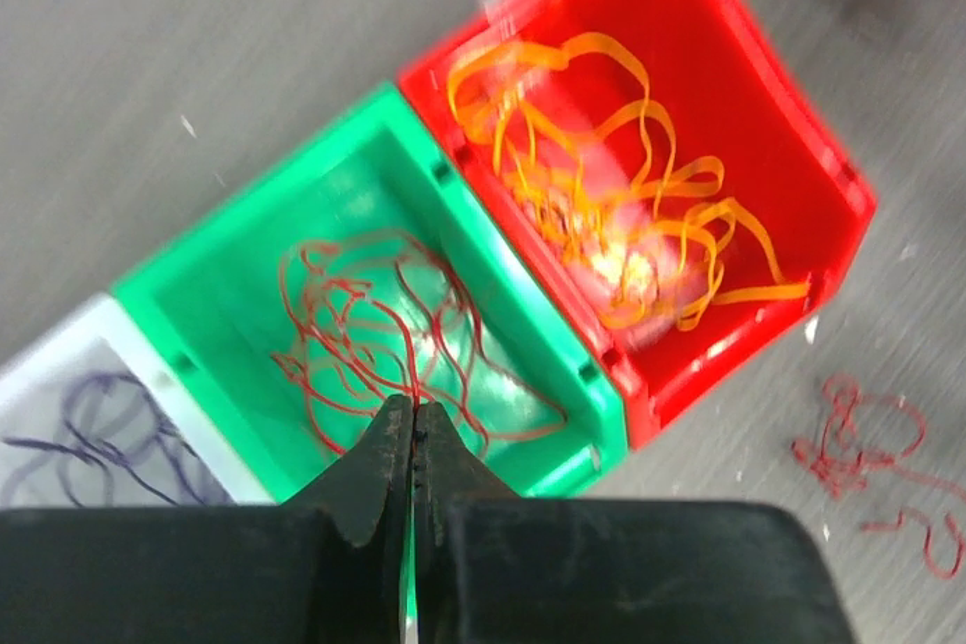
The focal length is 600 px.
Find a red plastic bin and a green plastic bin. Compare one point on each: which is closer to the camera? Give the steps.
Red plastic bin: at (726, 91), depth ≈ 23.5 cm
Green plastic bin: at (370, 180), depth ≈ 27.1 cm
Compare the depths: 23.5 < 27.1
Closer: red plastic bin
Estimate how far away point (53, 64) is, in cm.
27.2
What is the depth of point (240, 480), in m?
0.210
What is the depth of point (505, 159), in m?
0.245
